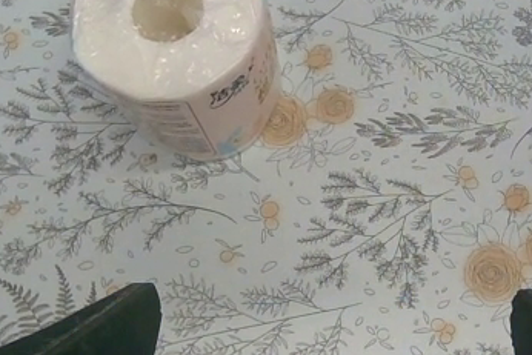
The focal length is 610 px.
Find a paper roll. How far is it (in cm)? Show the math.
Position in the image: (171, 8)
Edges: (77, 60), (269, 25)
Span in the image = √((269 - 77)² + (60 - 25)²) = 195 px
Actual span ≈ 10.4 cm
Depth = focal length × actual span / span in the image = 610 × 10.4 / 195 = 32.5 cm
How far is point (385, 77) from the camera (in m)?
0.435
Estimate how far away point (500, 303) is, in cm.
40.2
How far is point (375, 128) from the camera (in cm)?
42.7
